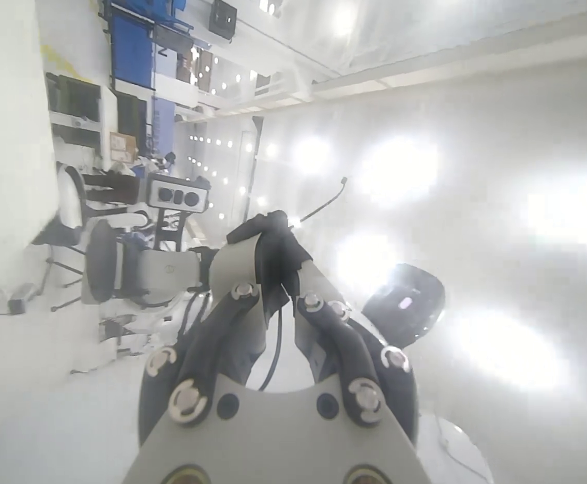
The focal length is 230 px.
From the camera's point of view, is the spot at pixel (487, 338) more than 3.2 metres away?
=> nope
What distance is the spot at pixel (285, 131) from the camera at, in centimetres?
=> 483.5 centimetres
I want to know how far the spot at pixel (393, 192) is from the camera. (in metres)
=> 2.586 metres
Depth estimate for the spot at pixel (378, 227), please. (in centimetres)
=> 282.7 centimetres
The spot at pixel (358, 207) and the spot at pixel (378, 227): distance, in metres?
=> 0.420 metres
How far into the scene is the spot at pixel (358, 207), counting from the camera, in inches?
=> 121.4 inches
